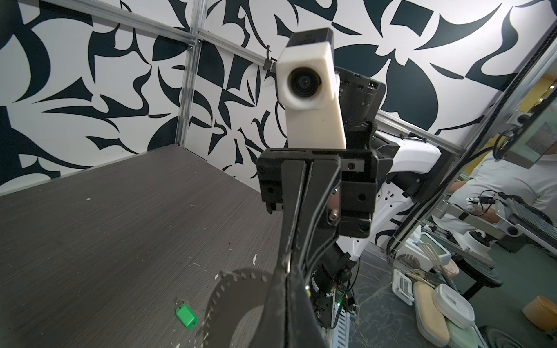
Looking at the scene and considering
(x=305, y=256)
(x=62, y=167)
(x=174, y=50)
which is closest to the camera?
(x=305, y=256)

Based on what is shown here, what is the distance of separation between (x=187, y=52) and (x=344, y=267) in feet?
2.937

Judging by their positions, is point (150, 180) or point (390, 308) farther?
point (150, 180)

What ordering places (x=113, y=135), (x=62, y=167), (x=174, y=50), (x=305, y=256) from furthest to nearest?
(x=174, y=50) > (x=113, y=135) > (x=62, y=167) > (x=305, y=256)

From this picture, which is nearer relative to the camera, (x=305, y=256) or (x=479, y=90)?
(x=305, y=256)

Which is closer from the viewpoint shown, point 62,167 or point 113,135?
point 62,167

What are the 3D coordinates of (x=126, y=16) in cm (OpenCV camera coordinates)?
(-42.9, -37.5, 52.2)

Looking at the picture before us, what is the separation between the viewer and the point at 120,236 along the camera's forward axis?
0.461 metres

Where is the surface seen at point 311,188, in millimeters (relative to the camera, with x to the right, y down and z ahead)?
(17, 14, 131)

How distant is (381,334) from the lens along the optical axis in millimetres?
494

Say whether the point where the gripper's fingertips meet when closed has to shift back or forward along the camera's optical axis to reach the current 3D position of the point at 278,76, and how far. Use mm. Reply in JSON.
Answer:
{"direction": "forward", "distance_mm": 24}

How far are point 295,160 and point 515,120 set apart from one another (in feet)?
2.391

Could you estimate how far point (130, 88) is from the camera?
24.97 inches

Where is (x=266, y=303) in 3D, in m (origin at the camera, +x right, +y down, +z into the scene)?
(-0.007, 0.045, 0.068)

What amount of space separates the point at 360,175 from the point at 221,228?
52.9 cm

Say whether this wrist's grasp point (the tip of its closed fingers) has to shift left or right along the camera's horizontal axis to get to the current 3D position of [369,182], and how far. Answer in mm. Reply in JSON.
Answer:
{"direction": "right", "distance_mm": 67}

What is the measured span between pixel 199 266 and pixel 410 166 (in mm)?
508

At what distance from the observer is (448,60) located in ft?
1.852

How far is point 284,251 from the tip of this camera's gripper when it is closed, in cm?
1.2

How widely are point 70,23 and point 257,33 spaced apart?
491 mm

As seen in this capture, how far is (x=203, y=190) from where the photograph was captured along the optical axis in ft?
2.286

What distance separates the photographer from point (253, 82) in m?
0.757

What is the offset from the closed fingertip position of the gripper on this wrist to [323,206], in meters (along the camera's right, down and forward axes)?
(0.026, -0.027, 0.032)

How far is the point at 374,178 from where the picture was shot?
0.513 ft

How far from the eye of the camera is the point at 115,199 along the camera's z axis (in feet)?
1.761

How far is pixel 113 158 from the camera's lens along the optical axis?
2.208ft

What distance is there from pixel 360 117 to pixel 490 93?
62.9cm
